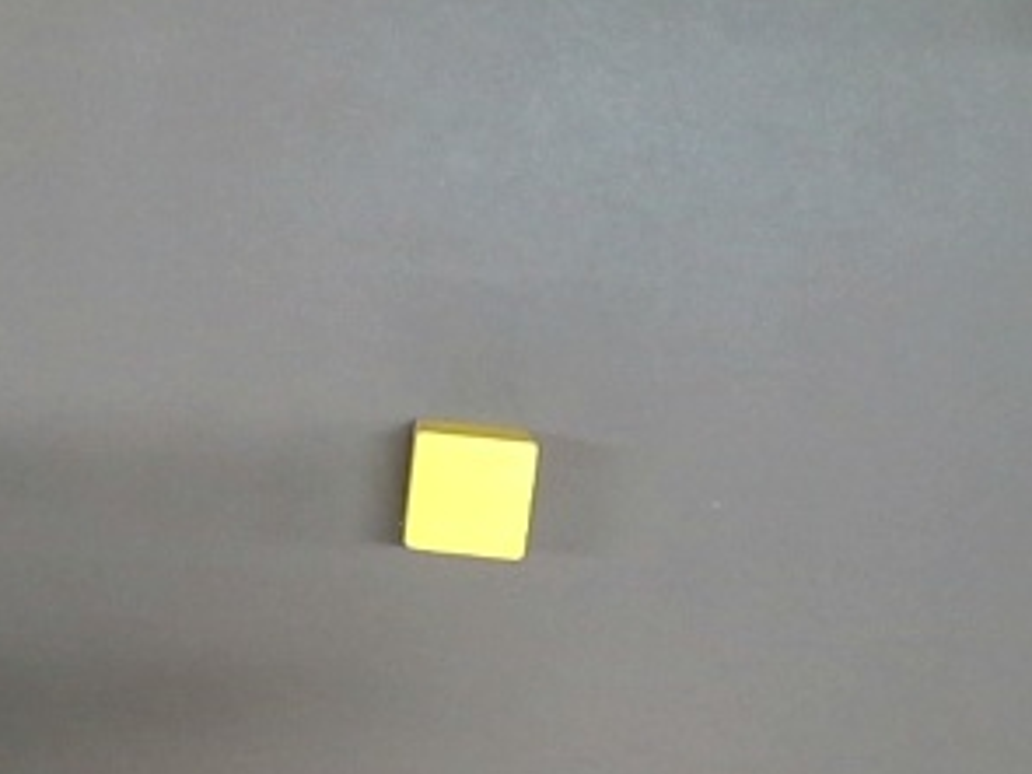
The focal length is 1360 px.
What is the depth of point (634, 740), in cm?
62.0
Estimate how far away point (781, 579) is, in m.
0.601
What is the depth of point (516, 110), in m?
0.560
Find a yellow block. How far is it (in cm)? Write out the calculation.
Position in the image: (474, 481)
Edges: (463, 556), (478, 427)
Apparent size = √((478 - 463)² + (556 - 427)²) = 130 px
Actual size ≈ 5.3 cm
Distance from the camera = focal length × actual size / apparent size = 1360 × 5.3 / 130 = 55.4 cm
